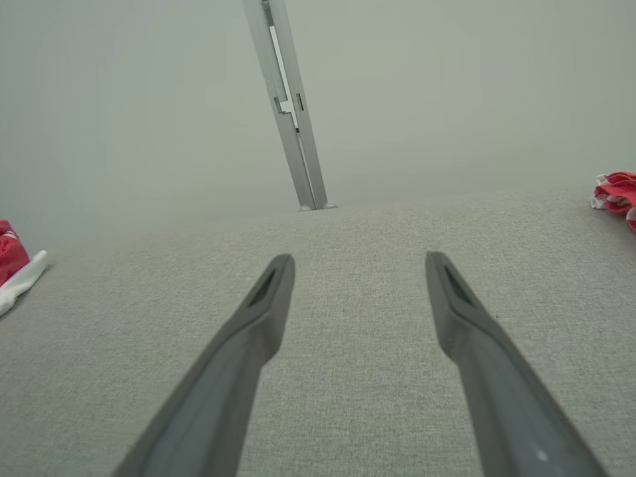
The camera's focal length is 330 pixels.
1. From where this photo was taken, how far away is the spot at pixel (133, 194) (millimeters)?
Approximately 912 millimeters
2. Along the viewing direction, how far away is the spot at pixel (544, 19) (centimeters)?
Approximately 55.8 centimeters
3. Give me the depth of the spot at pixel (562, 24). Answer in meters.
Approximately 0.556 meters
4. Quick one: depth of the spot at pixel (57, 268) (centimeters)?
Approximately 50.1 centimeters
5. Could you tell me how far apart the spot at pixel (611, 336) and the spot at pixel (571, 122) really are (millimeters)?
Approximately 633 millimeters
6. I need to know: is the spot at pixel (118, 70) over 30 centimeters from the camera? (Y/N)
Y
